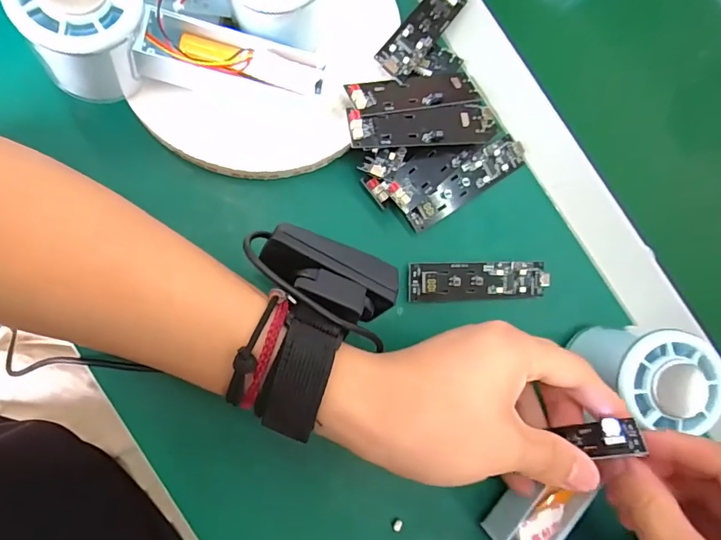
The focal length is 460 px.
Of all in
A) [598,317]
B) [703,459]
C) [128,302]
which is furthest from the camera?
[598,317]

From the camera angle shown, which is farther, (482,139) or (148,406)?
(482,139)

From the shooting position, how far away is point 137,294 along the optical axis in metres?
0.19

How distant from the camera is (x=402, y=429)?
0.20m

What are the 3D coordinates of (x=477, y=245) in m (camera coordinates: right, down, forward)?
(0.074, -0.016, 0.301)

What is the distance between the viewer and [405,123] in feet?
0.90

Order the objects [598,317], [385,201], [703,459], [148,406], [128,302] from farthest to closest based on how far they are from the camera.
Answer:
[598,317] > [385,201] > [148,406] > [703,459] > [128,302]

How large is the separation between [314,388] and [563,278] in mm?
198

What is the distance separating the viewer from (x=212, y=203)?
0.889 feet

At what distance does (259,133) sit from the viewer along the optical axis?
0.27m

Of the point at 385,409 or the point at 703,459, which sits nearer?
the point at 385,409

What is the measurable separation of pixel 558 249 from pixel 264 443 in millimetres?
224

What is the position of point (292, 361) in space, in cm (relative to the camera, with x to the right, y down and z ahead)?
(-2.8, 3.8, 18.9)

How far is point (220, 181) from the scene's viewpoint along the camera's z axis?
10.61 inches

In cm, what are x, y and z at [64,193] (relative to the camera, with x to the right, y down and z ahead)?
(-12.8, -3.3, 18.8)

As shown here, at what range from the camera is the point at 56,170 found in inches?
7.59

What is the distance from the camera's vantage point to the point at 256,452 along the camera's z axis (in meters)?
0.26

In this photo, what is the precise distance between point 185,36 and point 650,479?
0.31 meters

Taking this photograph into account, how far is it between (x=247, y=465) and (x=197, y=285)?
0.417 ft

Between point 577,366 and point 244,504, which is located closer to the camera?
point 577,366

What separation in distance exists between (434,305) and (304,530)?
15.4cm

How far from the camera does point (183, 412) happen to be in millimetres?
252

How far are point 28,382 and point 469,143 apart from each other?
0.36 metres
